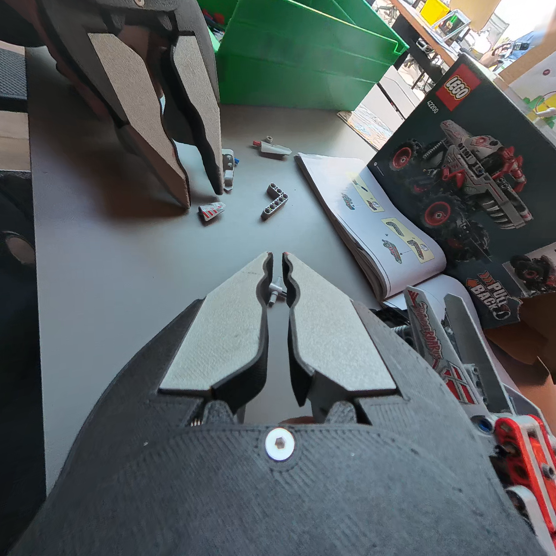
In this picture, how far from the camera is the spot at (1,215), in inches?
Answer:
6.9
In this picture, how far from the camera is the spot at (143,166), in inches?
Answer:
7.9
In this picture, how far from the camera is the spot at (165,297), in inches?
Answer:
6.4
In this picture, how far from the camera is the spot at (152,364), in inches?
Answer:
2.8
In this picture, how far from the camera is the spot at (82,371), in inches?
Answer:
5.1
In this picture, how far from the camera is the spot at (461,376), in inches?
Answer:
4.8
